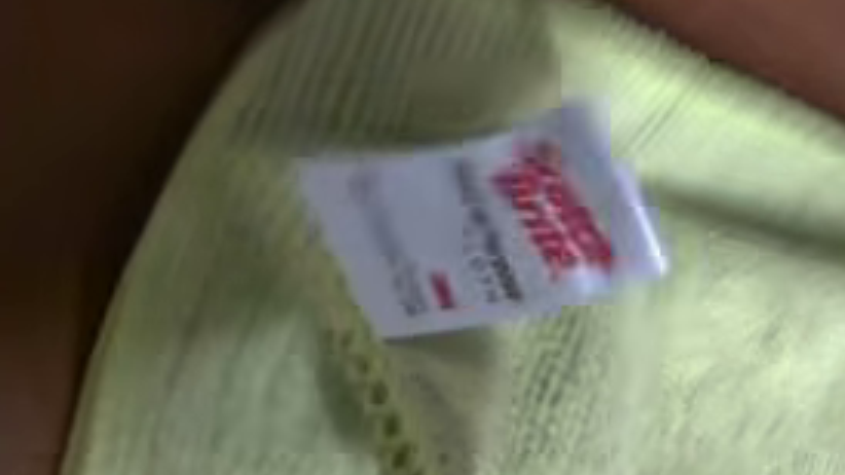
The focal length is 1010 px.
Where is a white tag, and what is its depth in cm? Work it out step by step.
Position in the image: (488, 232)
Opposite edges: (464, 141), (505, 322)
Apparent span = √((505 − 464)² + (322 − 141)²) = 186 px
True span ≈ 2.5 cm
Depth = focal length × true span ÷ apparent span = 1010 × 2.5 ÷ 186 = 13.6 cm
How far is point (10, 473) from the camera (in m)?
0.12
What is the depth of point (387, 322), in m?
0.13
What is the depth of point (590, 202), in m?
0.14
